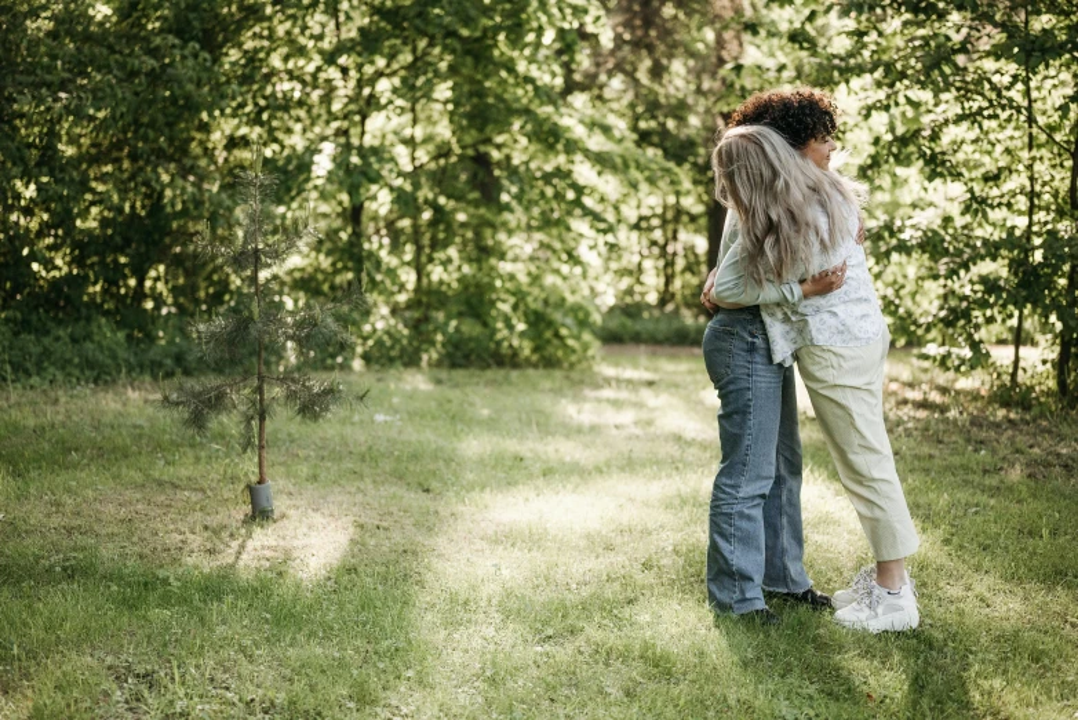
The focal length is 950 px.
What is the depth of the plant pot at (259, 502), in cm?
533.2
